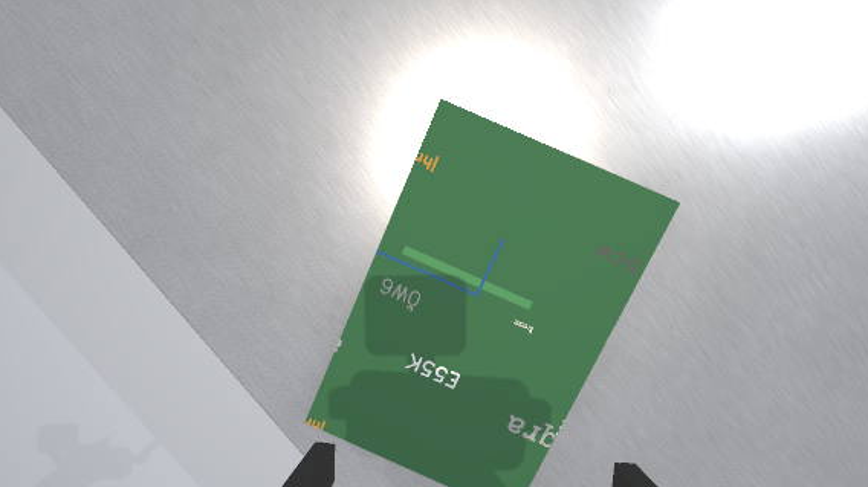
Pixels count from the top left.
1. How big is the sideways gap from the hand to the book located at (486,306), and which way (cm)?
2.2 centimetres to the right or so.
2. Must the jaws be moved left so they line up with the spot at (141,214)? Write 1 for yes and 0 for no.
1
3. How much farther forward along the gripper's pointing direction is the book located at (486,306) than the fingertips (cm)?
The book located at (486,306): 18.9 centimetres.
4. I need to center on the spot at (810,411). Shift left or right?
It's right for the spot at (810,411).
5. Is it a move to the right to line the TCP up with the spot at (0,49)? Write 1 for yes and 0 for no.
0
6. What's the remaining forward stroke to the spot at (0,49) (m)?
Looks like 0.204 metres.
